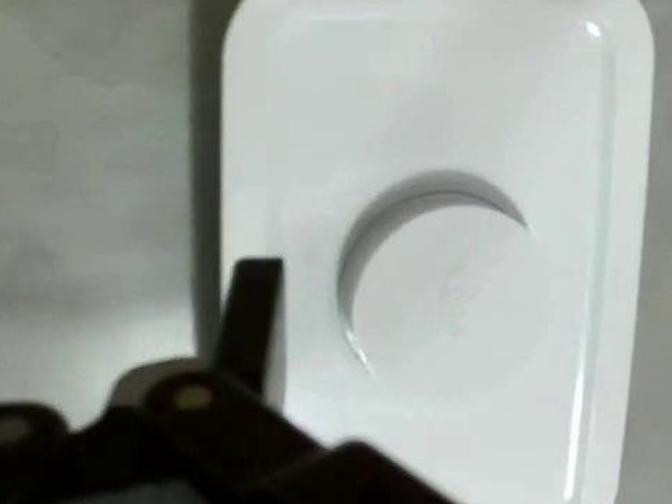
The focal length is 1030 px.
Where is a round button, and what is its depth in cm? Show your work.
Position in the image: (444, 265)
Opposite edges: (340, 295), (548, 295)
Size in the image = 548 - 340 = 208 px
True size ~ 5.1 cm
Distance = focal length * true size / size in the image = 1030 * 5.1 / 208 = 25.3 cm
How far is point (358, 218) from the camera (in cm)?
26.0
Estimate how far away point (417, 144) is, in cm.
26.1
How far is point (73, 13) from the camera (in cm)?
24.7
